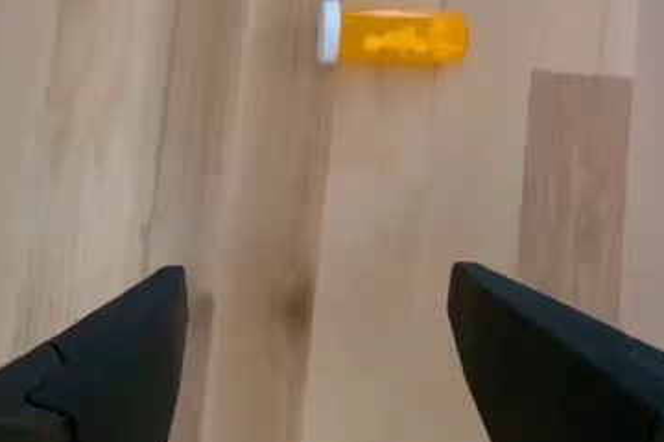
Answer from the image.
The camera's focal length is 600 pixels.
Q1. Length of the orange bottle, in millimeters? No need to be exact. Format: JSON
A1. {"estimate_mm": 63}

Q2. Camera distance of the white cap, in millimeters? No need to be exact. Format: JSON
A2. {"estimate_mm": 255}

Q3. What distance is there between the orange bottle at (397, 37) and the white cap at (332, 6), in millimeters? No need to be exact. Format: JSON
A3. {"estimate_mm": 31}

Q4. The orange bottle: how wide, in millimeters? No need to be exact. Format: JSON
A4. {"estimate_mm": 23}

